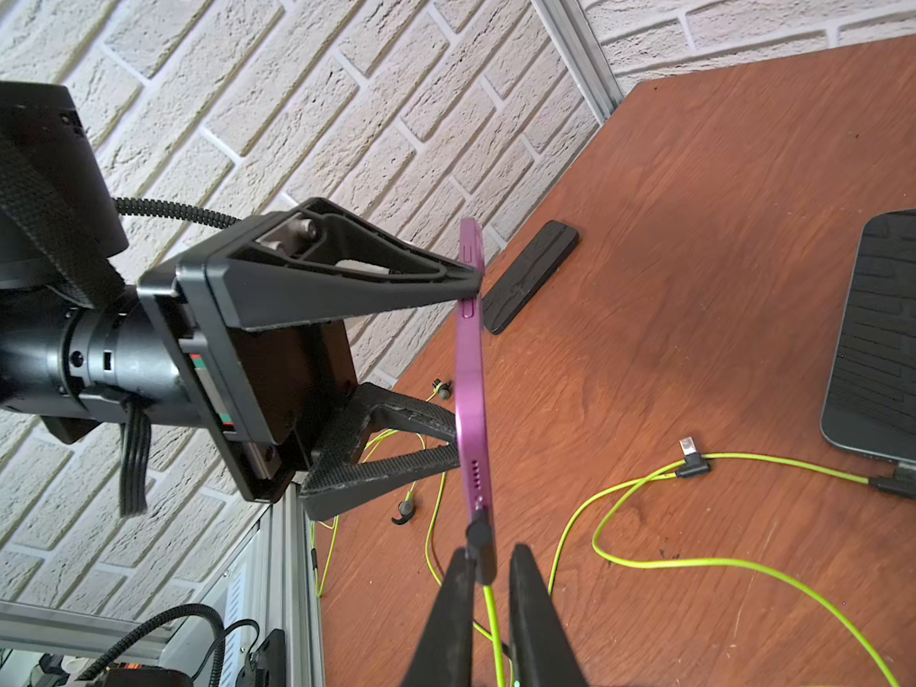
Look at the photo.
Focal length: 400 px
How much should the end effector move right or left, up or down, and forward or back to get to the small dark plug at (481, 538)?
Left 0.3 cm, up 1.0 cm and forward 0.0 cm
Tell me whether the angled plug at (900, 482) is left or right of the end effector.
Right
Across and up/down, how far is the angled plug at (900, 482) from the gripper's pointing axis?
Right 18.2 cm and down 4.6 cm
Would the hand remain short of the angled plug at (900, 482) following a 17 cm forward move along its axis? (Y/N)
N
